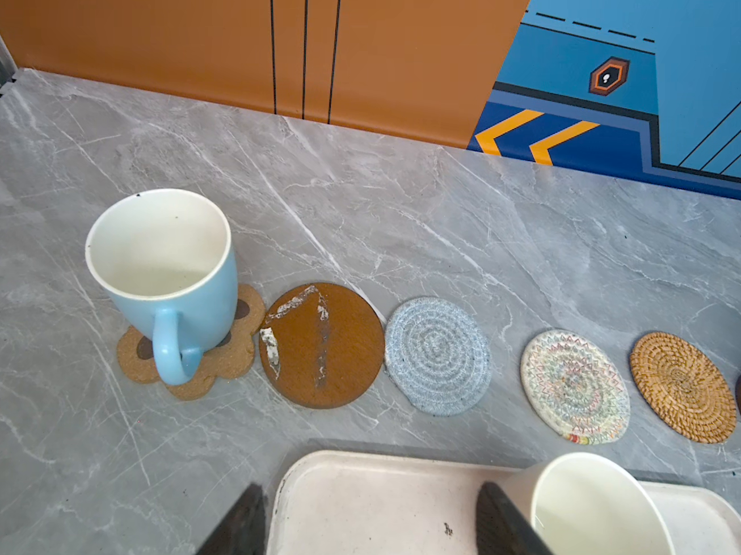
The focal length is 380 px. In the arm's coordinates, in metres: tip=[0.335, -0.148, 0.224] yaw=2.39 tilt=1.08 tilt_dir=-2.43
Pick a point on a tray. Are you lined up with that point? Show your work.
Tray: pixel (369, 551)
Going straight down, the gripper lands at: (308, 547)
Offset right in the image ≈ 0.043 m
Offset up in the image ≈ -0.002 m
Image right, in the arm's axes = (cos(yaw), sin(yaw)) = (cos(2.39), sin(2.39)) = (-0.731, 0.683)
Image up, in the arm's axes = (-sin(yaw), cos(yaw)) = (-0.683, -0.731)
Move = offset right × image right + offset up × image up = 0.043 × (-0.731, 0.683) + (-0.002) × (-0.683, -0.731) = (-0.030, 0.031) m
Target = tip + move = (0.335, -0.148) + (-0.030, 0.031) = (0.305, -0.117) m
Length of the move = √((-0.030)² + 0.031²) = 0.043 m
Lined up (within 0.02 m)? 0.043 ≥ 0.02, so no
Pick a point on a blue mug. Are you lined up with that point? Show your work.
Blue mug: pixel (157, 253)
Going straight down, the gripper lands at: (308, 547)
Offset right in the image ≈ -0.131 m
Offset up in the image ≈ 0.171 m
Image right, in the arm's axes = (cos(yaw), sin(yaw)) = (cos(2.39), sin(2.39)) = (-0.731, 0.683)
Image up, in the arm's axes = (-sin(yaw), cos(yaw)) = (-0.683, -0.731)
Move = offset right × image right + offset up × image up = -0.131 × (-0.731, 0.683) + 0.171 × (-0.683, -0.731) = (-0.021, -0.214) m
Target = tip + move = (0.335, -0.148) + (-0.021, -0.214) = (0.314, -0.362) m
Length of the move = √((-0.021)² + (-0.214)²) = 0.215 m
Lined up (within 0.02 m)? 0.215 ≥ 0.02, so no
